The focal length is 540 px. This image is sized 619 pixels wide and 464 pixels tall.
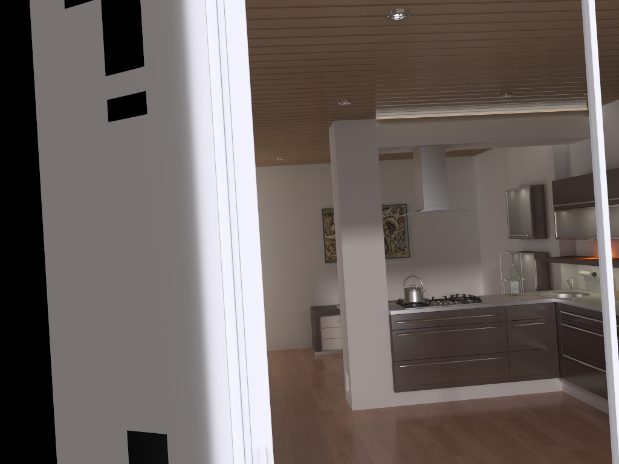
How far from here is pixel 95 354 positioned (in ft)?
4.73

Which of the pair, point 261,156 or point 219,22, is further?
point 261,156

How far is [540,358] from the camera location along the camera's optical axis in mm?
5060

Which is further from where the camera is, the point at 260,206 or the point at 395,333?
the point at 260,206

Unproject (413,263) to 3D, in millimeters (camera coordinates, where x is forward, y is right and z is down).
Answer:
(8040, 1555, 476)

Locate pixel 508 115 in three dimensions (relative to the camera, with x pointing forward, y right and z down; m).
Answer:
(5.18, 1.92, -1.13)

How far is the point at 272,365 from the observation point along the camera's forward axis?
22.8ft

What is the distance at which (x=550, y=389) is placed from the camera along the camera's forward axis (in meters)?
5.15

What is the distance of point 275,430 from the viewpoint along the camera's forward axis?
4.58 m

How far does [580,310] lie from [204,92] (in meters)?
4.29

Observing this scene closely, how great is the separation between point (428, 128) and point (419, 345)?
204 cm

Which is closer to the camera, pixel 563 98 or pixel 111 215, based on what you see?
pixel 111 215

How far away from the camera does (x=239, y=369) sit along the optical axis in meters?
1.49

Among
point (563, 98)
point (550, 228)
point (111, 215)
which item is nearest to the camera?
point (111, 215)

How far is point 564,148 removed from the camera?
5.71 m

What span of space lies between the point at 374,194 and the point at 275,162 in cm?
277

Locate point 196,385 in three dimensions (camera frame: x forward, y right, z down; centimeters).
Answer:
(146, -31, 42)

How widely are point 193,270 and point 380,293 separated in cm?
371

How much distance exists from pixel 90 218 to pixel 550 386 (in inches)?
195

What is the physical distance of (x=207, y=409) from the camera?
4.81 ft

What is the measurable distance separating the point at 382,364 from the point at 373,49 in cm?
299

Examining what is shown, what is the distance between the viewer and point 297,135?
562 cm

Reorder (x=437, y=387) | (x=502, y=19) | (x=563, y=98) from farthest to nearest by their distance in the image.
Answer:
(x=437, y=387) → (x=563, y=98) → (x=502, y=19)
